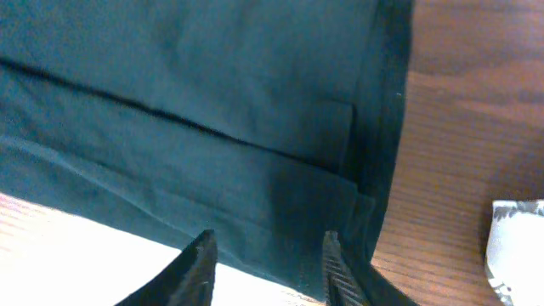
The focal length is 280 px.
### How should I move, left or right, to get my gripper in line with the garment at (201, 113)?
Left.

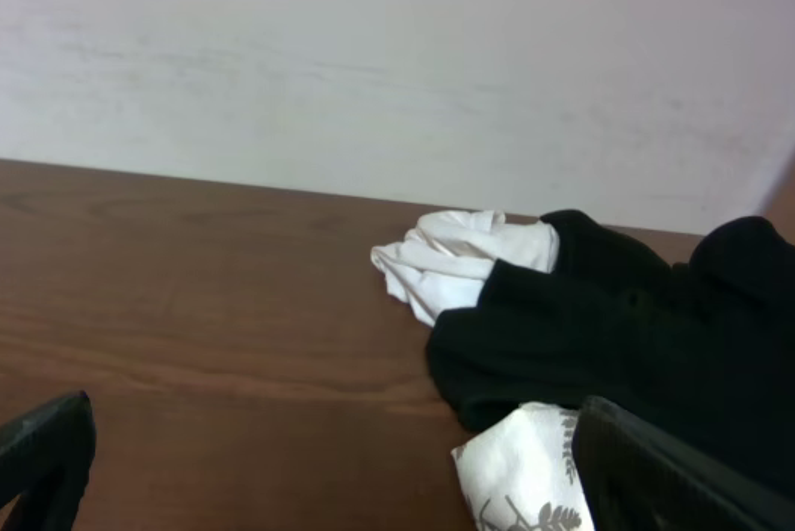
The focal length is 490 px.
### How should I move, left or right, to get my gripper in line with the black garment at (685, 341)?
Right.

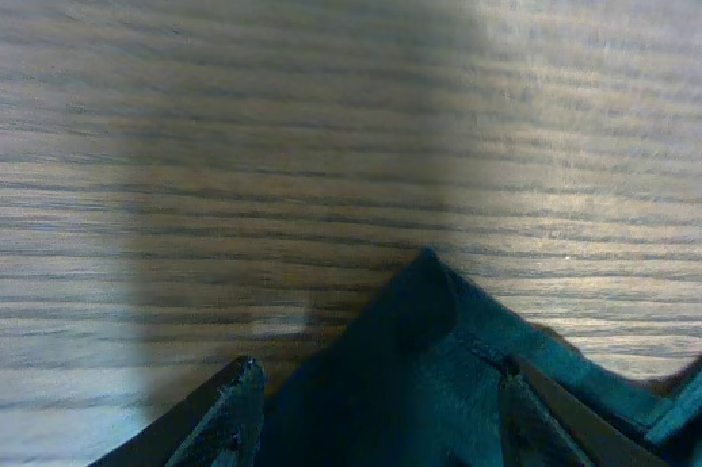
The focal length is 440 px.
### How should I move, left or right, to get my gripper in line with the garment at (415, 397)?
Right.

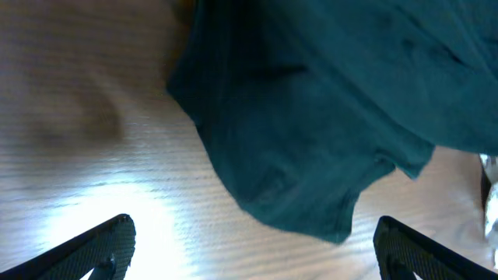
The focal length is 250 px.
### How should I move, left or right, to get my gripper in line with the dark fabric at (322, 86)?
Right.

